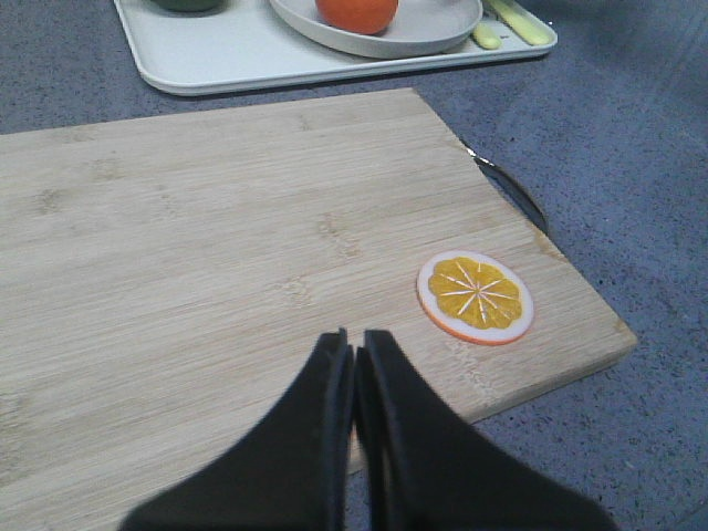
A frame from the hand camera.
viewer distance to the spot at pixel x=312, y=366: 10.3 cm
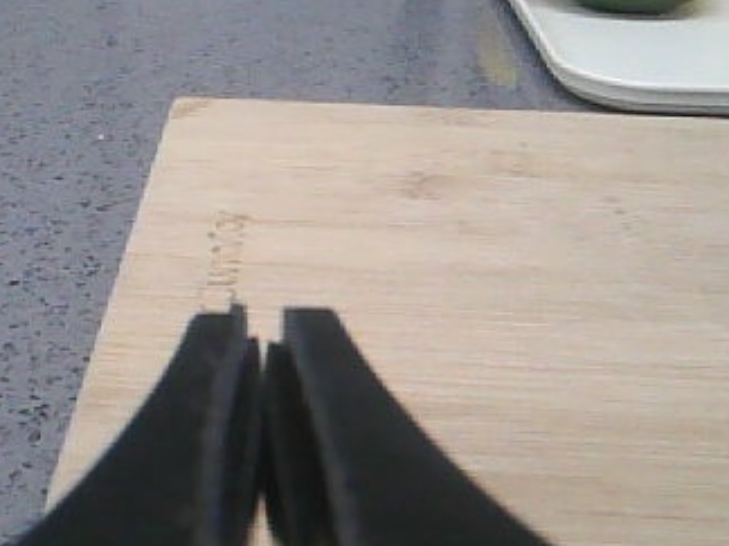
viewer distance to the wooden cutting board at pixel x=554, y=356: 25.5 cm
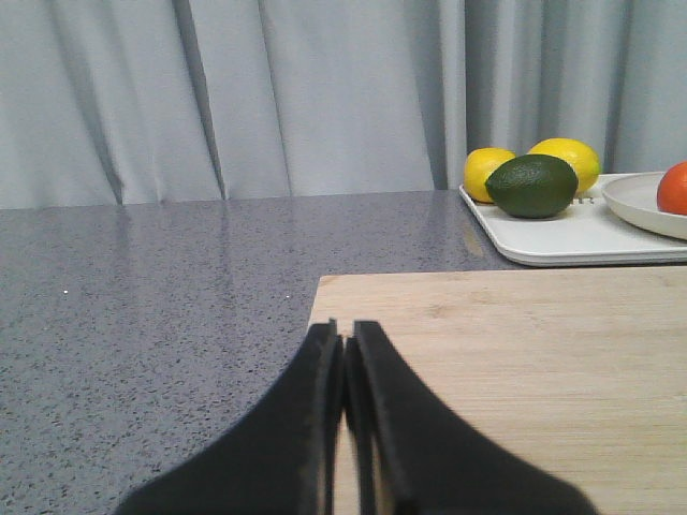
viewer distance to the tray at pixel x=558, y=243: 47.1 cm
